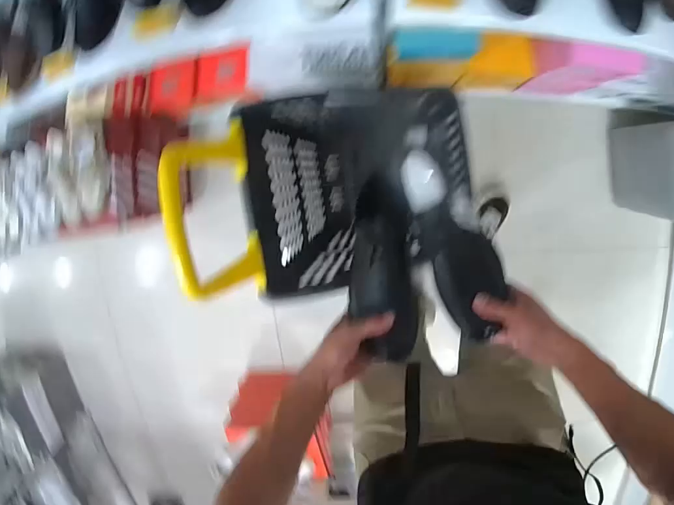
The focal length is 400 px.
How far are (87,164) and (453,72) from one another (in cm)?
94.5

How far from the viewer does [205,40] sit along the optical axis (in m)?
0.927

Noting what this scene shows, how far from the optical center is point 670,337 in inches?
45.54

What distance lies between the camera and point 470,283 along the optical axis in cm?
49.9

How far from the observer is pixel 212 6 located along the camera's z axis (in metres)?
0.527

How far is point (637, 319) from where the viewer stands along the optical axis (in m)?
1.275

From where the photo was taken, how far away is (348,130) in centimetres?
119.1

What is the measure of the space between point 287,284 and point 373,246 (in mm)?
327

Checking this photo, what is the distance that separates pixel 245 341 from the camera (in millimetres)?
1448

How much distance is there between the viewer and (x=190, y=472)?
1.524 meters

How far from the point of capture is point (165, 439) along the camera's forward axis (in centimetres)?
153.0

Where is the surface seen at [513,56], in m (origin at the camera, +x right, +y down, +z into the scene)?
(0.434, -0.529, 0.888)

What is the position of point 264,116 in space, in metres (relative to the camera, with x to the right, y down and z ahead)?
(-0.155, -0.265, 0.761)

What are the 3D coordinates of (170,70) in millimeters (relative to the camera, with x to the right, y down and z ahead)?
(-505, -500, 983)
